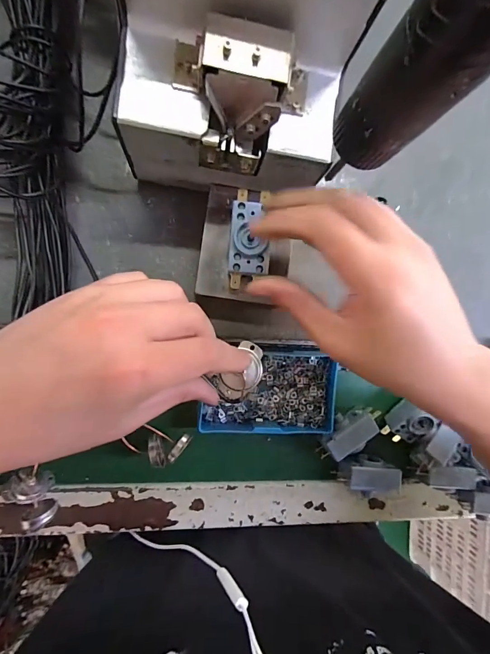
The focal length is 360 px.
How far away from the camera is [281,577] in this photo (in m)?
0.268

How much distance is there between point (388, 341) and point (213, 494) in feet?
0.709

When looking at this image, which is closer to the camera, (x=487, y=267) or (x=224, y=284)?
(x=224, y=284)

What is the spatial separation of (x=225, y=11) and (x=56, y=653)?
14.29 inches

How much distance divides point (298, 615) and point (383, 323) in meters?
0.211

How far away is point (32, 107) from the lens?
22.4 cm

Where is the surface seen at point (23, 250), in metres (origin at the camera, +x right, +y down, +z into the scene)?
(-0.148, -0.051, 0.237)

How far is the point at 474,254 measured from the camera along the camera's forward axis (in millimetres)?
314

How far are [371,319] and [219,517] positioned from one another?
233 mm

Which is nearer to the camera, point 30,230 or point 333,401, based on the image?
point 30,230

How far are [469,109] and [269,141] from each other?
22.6 cm

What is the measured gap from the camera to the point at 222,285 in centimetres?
25.4

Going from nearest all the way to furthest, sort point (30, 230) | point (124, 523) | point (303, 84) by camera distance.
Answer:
point (303, 84) < point (30, 230) < point (124, 523)

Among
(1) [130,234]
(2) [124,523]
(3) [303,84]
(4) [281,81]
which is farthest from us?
(2) [124,523]

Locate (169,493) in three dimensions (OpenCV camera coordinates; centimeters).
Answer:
(-6.5, 14.2, 30.5)

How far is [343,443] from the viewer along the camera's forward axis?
0.301 m

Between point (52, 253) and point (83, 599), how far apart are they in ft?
0.748

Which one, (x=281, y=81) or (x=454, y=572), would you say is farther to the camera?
(x=454, y=572)

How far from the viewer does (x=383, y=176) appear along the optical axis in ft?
0.989

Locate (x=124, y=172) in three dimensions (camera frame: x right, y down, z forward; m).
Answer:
(-0.092, -0.117, 0.271)

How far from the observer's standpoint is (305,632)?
0.760 ft

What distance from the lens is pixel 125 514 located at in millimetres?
302

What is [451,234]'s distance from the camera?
31.1cm
